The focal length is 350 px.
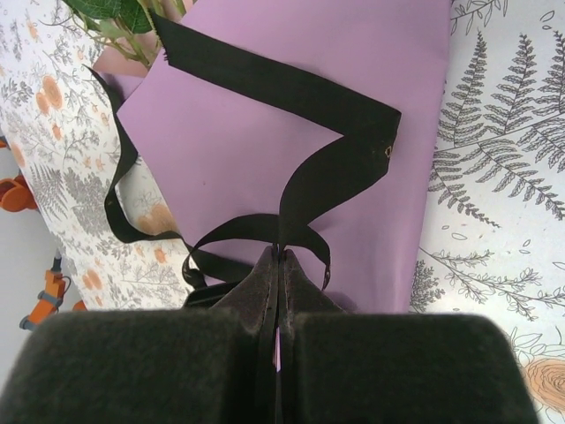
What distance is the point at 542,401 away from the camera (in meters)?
0.219

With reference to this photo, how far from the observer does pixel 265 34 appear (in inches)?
8.17

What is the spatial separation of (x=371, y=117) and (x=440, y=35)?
0.051 m

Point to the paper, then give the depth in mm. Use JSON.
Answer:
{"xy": [247, 150], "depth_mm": 251}

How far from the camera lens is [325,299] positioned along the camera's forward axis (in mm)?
90

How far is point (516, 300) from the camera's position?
0.669ft

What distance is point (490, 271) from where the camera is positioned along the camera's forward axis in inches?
8.13

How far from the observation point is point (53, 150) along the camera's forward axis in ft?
1.589

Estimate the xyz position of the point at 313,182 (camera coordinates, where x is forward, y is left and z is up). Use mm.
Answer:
(174, -15, 14)

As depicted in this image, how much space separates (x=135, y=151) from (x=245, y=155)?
174 millimetres

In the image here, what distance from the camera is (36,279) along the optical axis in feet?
2.181

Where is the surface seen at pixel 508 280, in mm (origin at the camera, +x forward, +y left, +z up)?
(202, -132, -41)

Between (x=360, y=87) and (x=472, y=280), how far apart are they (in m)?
0.137

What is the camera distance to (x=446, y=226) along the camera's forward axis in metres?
0.212

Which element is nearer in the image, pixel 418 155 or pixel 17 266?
pixel 418 155

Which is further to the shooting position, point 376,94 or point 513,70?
point 376,94

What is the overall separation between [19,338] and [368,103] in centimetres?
76.5

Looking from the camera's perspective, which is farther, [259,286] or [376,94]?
[376,94]
